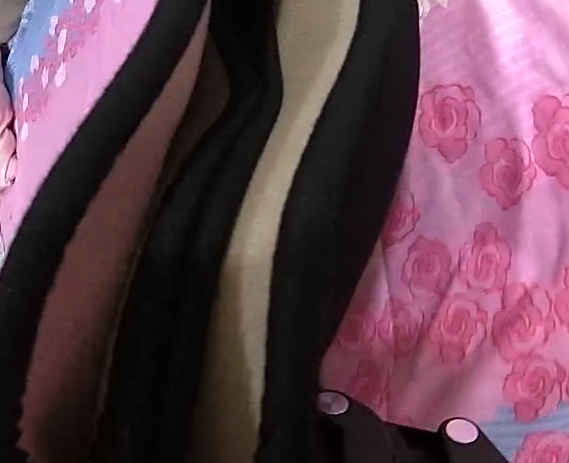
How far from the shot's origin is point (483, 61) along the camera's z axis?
0.673 ft

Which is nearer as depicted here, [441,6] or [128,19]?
[441,6]

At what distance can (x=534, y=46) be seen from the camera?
0.610 ft

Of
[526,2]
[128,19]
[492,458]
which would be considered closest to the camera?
[492,458]

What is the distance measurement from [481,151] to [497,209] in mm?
30

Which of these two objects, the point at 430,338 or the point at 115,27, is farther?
the point at 115,27

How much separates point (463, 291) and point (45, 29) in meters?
0.715

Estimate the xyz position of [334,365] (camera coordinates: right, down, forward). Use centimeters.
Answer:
(3.4, 8.3, 27.1)

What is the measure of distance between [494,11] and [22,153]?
29.67 inches

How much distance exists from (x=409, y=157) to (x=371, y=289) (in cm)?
7.8

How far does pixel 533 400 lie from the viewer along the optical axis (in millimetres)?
192

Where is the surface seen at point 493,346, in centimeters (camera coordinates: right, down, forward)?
(11.1, 5.9, 20.9)

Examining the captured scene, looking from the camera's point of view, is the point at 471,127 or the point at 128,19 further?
the point at 128,19

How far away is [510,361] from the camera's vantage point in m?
0.202

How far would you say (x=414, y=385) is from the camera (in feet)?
0.771

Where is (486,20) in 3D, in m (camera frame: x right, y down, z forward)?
(0.113, -0.105, 0.200)

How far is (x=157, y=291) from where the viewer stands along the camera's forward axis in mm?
70

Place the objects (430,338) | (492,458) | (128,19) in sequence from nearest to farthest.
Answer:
(492,458), (430,338), (128,19)

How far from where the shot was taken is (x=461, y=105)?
217mm

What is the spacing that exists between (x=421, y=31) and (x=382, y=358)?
0.184 m

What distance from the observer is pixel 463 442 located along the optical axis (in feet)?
0.249

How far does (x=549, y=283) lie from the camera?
192 mm

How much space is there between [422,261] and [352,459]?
0.178 meters
